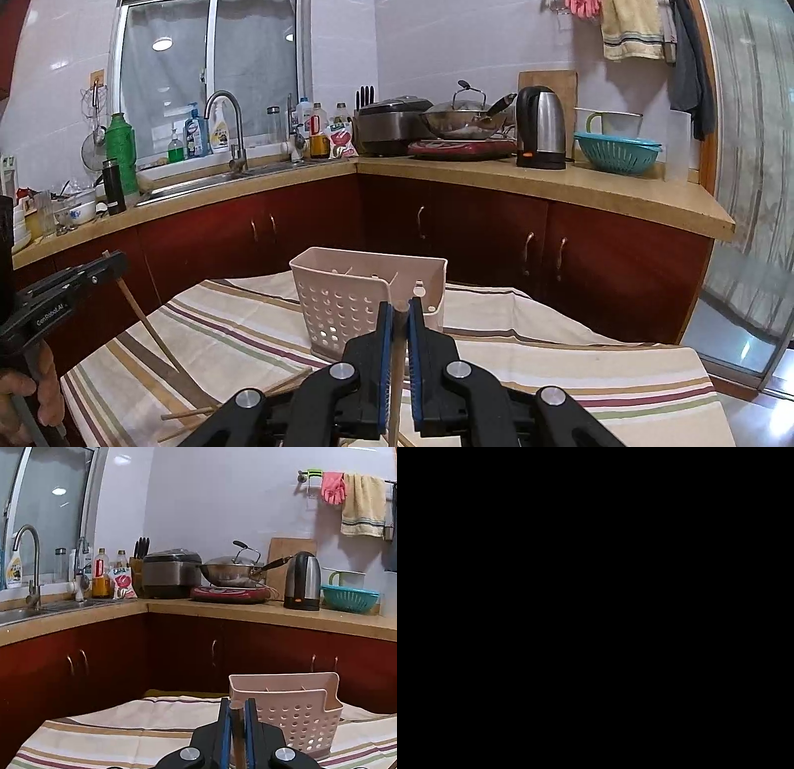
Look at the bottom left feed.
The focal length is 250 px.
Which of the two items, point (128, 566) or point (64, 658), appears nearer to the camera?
point (64, 658)

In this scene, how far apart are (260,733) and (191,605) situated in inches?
34.50

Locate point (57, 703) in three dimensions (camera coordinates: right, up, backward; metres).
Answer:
(-0.457, -0.275, -0.649)

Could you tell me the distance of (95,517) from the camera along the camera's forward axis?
4.601 ft

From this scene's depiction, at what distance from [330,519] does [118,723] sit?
132.7cm

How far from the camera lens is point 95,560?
125.8cm

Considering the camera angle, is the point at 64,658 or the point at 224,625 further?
the point at 224,625

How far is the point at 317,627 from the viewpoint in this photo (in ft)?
2.32

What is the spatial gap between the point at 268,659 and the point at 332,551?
762 millimetres

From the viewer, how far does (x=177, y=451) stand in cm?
159.8

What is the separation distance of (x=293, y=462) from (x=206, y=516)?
64.2cm

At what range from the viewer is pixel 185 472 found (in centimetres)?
157.8

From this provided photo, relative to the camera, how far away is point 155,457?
1703 mm

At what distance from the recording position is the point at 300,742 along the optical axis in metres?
0.32

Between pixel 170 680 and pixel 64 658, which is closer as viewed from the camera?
pixel 64 658

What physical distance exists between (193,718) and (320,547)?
3.662ft

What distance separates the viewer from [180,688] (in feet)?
3.32

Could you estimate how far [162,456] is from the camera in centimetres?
167.2

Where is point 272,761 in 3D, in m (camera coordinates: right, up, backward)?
(0.022, -0.048, -0.064)

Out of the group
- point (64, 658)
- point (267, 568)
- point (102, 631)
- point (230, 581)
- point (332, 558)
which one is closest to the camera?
point (64, 658)

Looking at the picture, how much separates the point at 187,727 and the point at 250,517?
1241 mm

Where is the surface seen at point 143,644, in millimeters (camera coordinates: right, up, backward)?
(-238, -152, -1038)

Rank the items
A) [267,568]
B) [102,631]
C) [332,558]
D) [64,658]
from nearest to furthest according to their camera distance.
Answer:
[64,658] < [102,631] < [267,568] < [332,558]
